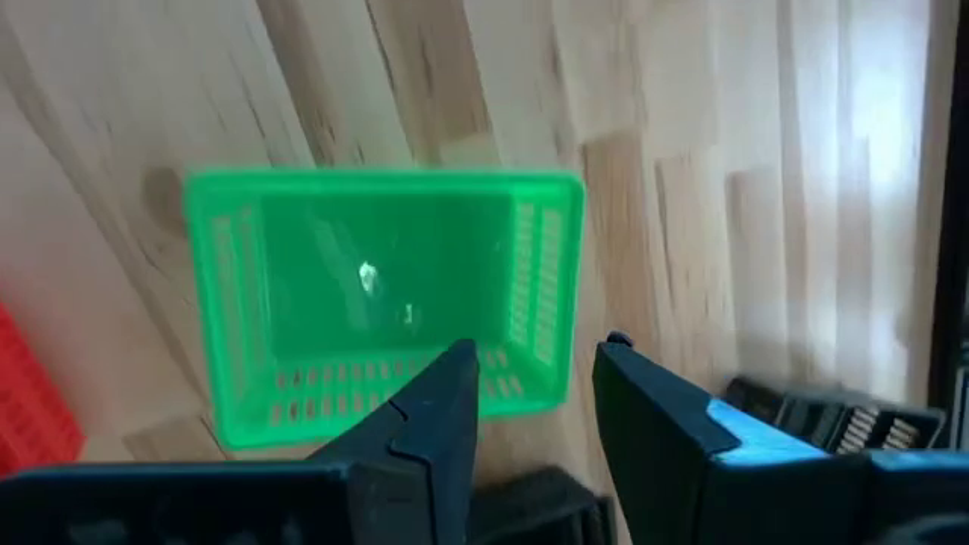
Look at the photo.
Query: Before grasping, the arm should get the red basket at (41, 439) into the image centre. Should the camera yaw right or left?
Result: Left
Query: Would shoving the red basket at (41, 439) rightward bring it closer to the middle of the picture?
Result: Yes
